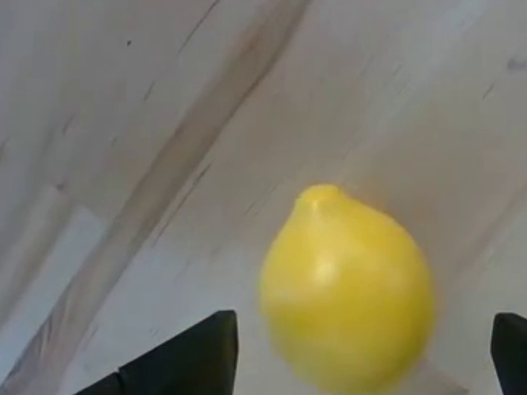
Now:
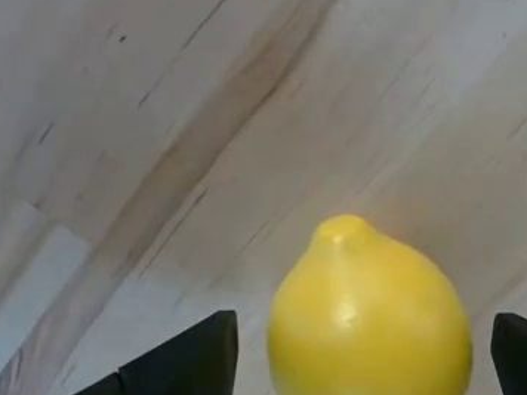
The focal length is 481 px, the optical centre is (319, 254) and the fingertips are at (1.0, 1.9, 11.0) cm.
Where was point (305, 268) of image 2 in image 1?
[289, 231]
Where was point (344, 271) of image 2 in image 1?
[321, 231]
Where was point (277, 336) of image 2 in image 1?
[266, 295]
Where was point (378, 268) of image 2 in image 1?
[350, 228]
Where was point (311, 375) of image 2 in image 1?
[297, 325]
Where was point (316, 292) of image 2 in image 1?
[297, 251]
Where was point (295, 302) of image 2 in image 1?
[278, 262]
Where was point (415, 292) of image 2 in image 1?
[383, 249]
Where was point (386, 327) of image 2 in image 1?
[360, 281]
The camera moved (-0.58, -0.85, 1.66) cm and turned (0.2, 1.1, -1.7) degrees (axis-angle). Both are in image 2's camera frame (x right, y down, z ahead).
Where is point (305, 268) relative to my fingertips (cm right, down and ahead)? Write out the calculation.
Match in image 1: (289, 231)
Lens distortion: small
Without the rotation = (289, 231) rotated by (-0.2, -1.1, 1.7) degrees = (280, 232)
Parallax in y = 232 - 268 = -36 px
Pixels from centre = 232 - 254 = -22 px
Depth = (focal length * move down - pixels from centre * move ahead) / parallax = (481 * (-0.85) - (-22) * 1.66) / (-36) = (-408.85 - (-36.52)) / (-36) = -372.33 / (-36) = 10.3 cm
Right of the camera = (x - centre x) * depth / focal length = (305 - 319) * 10.3 / 481 = -0.3 cm
Down from the camera = (y - centre y) * depth / focal length = (268 - 254) * 10.3 / 481 = 0.3 cm
Offset = (right, down, depth) - fingertips = (-0.3, 0.3, 10.3) - (1.0, 1.9, 11.0) = (-1.3, -1.6, -0.7) cm
Would closing now pinch that exact spot? maybe
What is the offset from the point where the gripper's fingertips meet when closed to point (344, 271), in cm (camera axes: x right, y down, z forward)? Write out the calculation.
Match in image 1: (321, 231)
Lens distortion: small
Without the rotation = (321, 231) rotated by (-0.2, -1.1, 1.7) degrees = (312, 233)
Parallax in y = 233 - 271 = -38 px
Pixels from centre = 233 - 254 = -21 px
Depth = (focal length * move down - pixels from centre * move ahead) / parallax = (481 * (-0.85) - (-21) * 1.66) / (-38) = (-408.85 - (-34.86)) / (-38) = -373.99 / (-38) = 9.8 cm
Right of the camera = (x - centre x) * depth / focal length = (344 - 319) * 9.8 / 481 = 0.5 cm
Down from the camera = (y - centre y) * depth / focal length = (271 - 254) * 9.8 / 481 = 0.3 cm
Offset = (right, down, depth) - fingertips = (0.5, 0.3, 9.8) - (1.0, 1.9, 11.0) = (-0.5, -1.6, -1.2) cm
Would closing now pinch that exact spot? no
